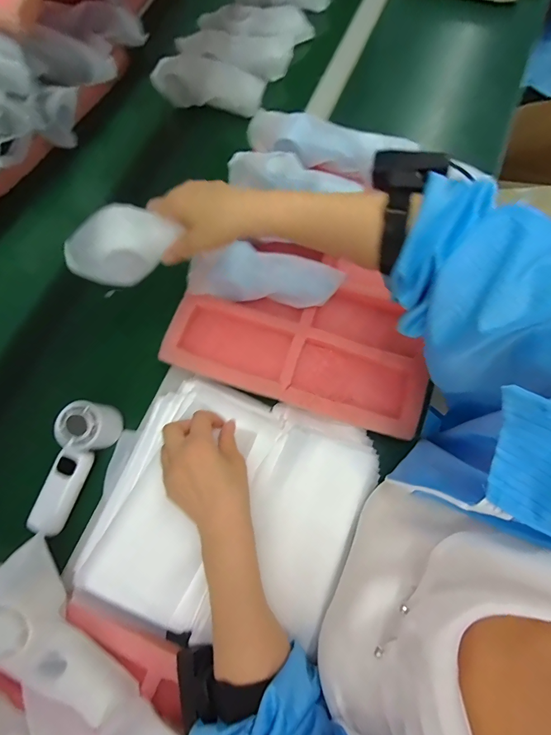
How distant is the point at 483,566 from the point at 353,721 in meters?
0.150

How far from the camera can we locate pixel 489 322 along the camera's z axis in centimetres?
26.3

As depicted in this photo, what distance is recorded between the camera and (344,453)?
0.411m

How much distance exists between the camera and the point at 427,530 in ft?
0.854

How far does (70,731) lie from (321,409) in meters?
0.398

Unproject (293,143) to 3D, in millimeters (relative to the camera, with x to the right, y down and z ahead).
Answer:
(26, -323, 535)

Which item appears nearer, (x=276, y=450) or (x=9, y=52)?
(x=276, y=450)

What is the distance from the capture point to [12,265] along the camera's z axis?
64.6 cm

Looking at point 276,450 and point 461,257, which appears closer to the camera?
point 461,257

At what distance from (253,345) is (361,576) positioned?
11.41 inches

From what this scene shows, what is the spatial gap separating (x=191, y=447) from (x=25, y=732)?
297 mm

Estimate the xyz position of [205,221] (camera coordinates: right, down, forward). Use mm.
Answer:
(-70, -143, 360)

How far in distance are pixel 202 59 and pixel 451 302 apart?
0.622 m

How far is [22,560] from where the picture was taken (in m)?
0.332

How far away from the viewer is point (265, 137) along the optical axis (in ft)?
1.782

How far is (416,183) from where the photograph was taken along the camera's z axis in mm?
337

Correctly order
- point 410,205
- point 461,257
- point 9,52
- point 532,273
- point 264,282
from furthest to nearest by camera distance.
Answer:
1. point 9,52
2. point 264,282
3. point 410,205
4. point 461,257
5. point 532,273

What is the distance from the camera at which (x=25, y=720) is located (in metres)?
0.308

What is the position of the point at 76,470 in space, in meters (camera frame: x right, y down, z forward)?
(-0.235, 0.123, 0.409)

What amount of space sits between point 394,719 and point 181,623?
233mm

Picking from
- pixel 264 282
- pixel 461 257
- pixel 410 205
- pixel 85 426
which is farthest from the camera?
pixel 264 282

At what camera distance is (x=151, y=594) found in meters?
0.357
